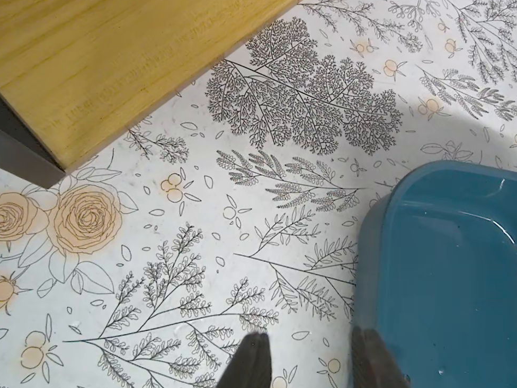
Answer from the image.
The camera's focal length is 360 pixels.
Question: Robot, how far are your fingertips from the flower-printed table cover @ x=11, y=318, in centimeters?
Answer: About 19.1 cm.

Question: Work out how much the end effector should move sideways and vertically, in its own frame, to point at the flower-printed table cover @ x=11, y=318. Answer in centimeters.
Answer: Left 15.9 cm / down 8.0 cm.

